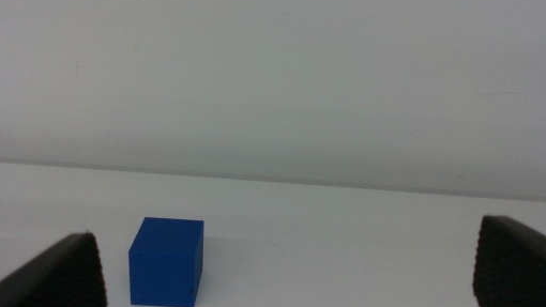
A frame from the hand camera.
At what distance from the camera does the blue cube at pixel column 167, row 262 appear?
Maybe 0.370 m.

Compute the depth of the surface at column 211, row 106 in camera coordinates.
0.628 m or so.

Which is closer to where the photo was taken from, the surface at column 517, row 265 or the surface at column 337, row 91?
It's the surface at column 517, row 265.

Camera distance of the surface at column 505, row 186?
The camera is 0.682 m from the surface at column 505, row 186.

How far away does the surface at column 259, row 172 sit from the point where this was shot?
About 0.668 m from the camera.

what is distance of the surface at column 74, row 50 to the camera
That's 0.595 m.

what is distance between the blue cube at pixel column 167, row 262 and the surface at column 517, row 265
I get 0.306 m.

